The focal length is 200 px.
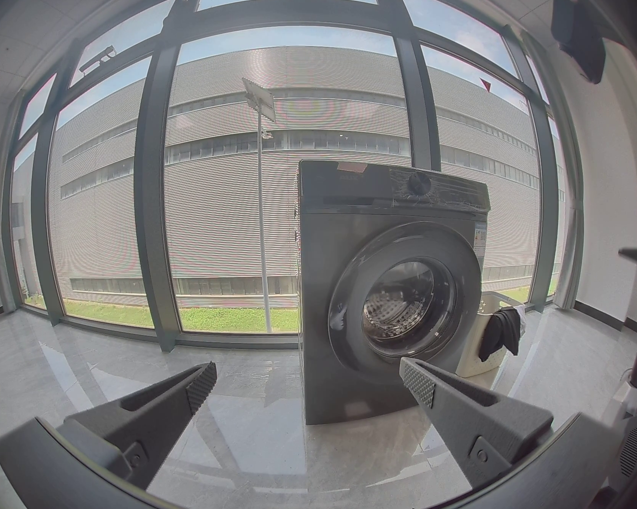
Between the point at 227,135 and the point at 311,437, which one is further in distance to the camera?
the point at 227,135

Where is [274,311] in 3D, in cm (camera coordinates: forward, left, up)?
(108.3, 24.9, -32.4)

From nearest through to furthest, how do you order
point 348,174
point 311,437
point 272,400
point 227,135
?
point 348,174 < point 311,437 < point 272,400 < point 227,135

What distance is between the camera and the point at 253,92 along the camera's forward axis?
86.5 centimetres

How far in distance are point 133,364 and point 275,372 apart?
0.833 m

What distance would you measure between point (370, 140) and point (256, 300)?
1.086 m

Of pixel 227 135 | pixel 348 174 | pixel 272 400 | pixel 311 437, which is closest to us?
pixel 348 174

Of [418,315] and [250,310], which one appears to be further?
[250,310]

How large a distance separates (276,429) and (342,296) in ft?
1.872

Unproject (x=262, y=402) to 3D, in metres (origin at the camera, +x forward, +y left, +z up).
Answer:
(0.665, 0.222, -0.604)

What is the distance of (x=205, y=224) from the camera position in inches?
38.21

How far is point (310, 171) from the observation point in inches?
16.73

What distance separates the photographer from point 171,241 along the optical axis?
0.959 m

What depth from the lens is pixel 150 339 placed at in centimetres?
95.3

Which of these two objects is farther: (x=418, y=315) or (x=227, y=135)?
(x=227, y=135)

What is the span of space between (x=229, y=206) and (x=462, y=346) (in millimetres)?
1220

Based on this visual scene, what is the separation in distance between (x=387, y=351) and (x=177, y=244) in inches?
45.20

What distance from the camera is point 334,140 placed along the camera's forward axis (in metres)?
0.958

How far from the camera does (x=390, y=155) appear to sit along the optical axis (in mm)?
997

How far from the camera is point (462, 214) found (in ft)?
1.624

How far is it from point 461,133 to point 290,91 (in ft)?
3.511

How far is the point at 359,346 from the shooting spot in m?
0.505

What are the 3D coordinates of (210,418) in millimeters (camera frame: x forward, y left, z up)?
(545, 404, -628)
